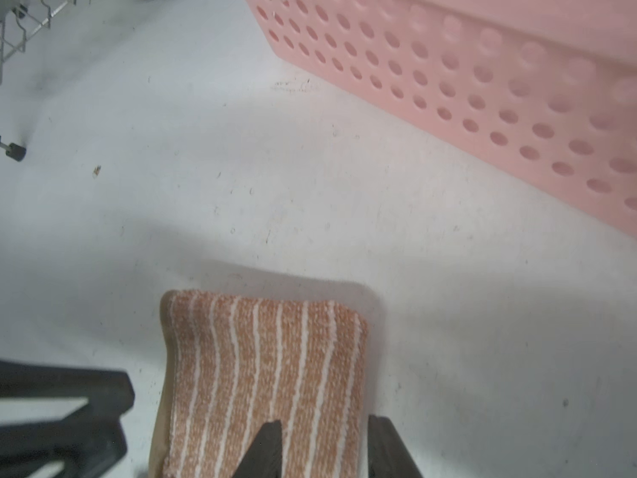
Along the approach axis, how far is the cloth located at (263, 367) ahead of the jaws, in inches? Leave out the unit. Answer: 2.3
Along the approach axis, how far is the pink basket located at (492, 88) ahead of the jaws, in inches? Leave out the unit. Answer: 2.6
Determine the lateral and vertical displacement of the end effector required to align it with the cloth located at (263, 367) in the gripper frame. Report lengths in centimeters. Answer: left 2.0, down 3.5
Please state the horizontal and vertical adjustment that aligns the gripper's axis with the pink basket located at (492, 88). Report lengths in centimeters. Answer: right 7.3, up 9.4
